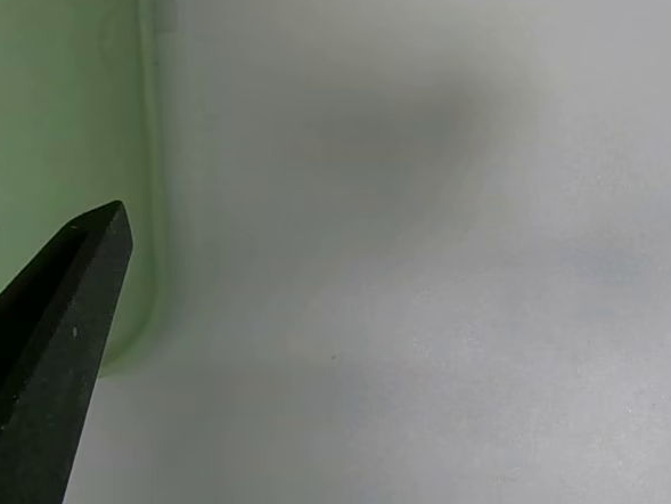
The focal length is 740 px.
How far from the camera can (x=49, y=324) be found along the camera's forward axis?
0.305 ft

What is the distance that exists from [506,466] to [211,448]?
9.8 centimetres

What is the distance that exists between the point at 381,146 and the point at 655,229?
0.296 ft

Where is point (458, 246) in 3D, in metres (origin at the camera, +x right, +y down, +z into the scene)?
(0.039, -0.002, 0.236)

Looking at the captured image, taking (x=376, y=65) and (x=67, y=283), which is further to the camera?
(x=376, y=65)

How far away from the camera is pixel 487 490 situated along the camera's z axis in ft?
0.792

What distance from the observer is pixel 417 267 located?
0.238m

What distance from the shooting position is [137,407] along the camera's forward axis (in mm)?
249

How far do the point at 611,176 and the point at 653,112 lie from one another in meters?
0.023

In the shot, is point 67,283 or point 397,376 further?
point 397,376

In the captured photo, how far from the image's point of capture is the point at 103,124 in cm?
24.1

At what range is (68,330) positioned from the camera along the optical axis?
97mm

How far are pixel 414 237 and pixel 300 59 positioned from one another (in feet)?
0.219

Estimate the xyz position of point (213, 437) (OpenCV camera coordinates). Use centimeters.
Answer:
(-4.1, 6.2, 24.7)

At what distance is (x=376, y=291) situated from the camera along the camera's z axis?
24.0 centimetres

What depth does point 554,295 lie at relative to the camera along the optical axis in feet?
0.771

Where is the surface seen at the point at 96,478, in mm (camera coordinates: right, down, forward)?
(-81, 77, 252)

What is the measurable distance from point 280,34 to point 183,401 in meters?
0.123

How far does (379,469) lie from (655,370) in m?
0.094

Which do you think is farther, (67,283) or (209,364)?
(209,364)

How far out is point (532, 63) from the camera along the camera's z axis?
231mm
